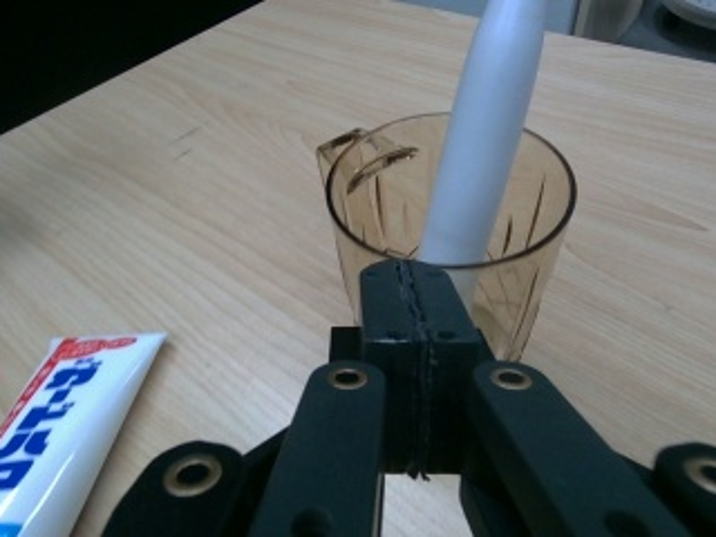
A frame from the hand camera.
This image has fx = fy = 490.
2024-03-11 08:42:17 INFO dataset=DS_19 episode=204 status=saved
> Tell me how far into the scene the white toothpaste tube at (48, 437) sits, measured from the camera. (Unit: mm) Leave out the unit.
190
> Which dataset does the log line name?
DS_19
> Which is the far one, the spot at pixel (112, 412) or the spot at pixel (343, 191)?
spot at pixel (112, 412)
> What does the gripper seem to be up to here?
Possibly handling items around a cup
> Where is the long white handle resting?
In the amber see-through cup
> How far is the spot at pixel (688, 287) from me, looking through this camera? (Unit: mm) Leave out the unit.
236
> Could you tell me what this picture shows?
A black robotic gripper is in front of a clear amber cup holding a white rod-like handle, with a white tube with red and blue markings lying on a light wooden table.
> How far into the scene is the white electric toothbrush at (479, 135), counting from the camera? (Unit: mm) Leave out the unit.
155
